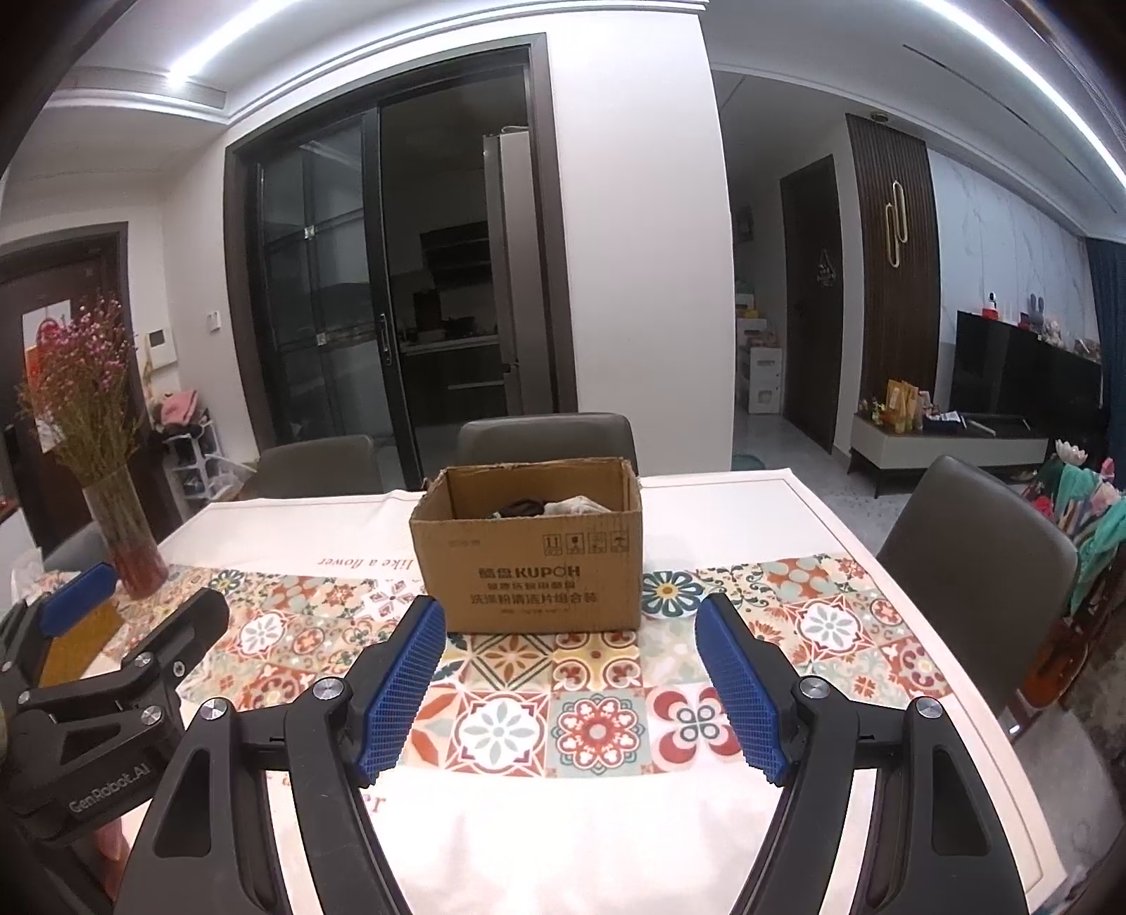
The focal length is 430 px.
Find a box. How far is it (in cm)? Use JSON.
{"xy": [549, 573], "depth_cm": 42.7}
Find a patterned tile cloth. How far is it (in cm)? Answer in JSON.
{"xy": [572, 703], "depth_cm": 37.9}
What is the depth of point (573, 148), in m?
1.181
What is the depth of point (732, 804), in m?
0.259
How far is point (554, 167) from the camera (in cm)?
121.7
